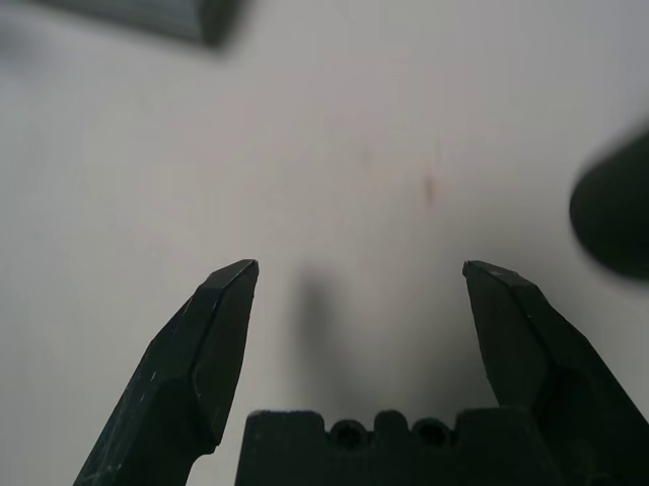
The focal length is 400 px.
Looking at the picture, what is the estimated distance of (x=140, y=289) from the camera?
162 mm

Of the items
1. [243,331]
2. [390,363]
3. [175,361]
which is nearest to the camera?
[175,361]

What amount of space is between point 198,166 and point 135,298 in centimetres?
6.0

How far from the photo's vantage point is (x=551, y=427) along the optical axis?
0.256 ft

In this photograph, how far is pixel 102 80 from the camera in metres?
0.17

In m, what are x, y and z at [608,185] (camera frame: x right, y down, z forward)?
(0.117, -0.023, 0.161)

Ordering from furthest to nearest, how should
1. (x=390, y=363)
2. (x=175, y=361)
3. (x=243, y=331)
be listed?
(x=390, y=363), (x=243, y=331), (x=175, y=361)

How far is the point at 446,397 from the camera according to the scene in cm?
15.2

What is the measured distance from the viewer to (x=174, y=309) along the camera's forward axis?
16.0cm

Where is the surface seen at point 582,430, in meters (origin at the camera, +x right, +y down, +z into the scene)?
(0.046, 0.033, 0.069)

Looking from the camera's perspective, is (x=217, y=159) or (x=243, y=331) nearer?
(x=243, y=331)

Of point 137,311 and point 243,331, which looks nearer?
point 243,331

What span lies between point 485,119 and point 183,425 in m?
0.16

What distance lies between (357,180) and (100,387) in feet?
0.43

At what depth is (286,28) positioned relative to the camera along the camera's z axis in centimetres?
17.6

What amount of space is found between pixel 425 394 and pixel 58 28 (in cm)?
22.5

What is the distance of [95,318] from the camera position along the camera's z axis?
16.0 centimetres

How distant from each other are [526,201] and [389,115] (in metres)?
0.07

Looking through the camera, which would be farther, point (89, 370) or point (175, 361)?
point (89, 370)

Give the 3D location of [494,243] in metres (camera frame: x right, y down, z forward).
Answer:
(0.070, 0.001, 0.160)

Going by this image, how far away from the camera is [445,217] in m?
0.16

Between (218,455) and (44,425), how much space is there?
7.0 cm

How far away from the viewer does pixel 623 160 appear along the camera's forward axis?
16.2 cm
